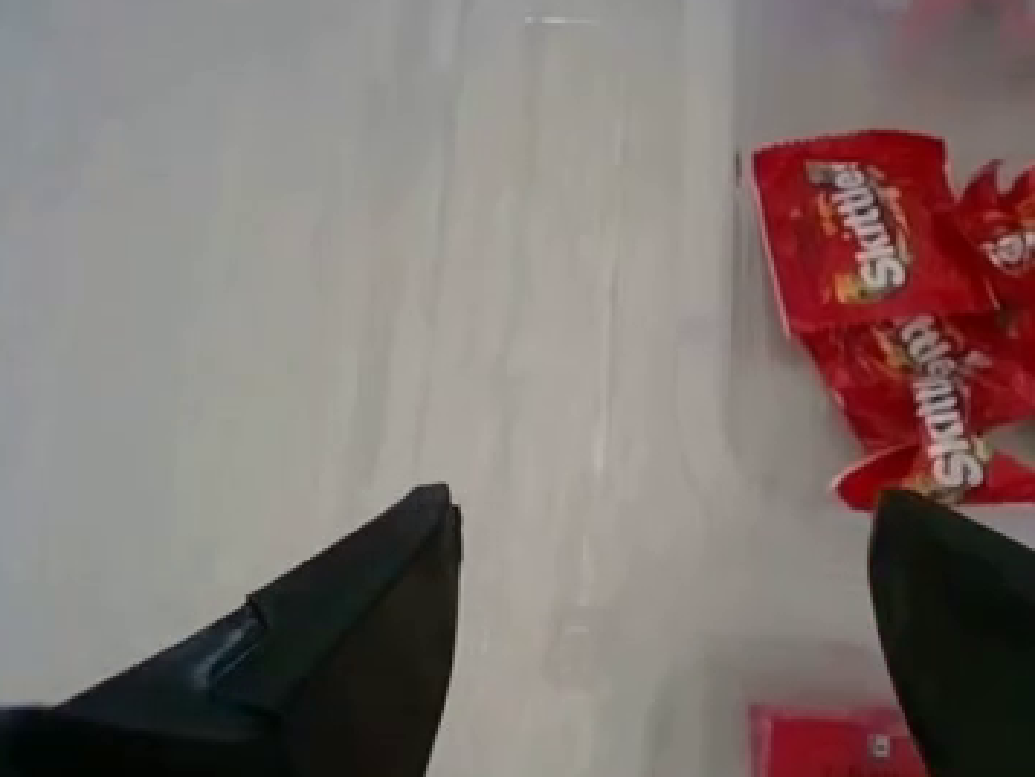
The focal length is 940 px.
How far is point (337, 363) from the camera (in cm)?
37.2
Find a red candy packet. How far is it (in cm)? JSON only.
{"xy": [868, 259], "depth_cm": 33.1}
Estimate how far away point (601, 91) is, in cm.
38.5
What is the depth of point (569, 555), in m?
0.345
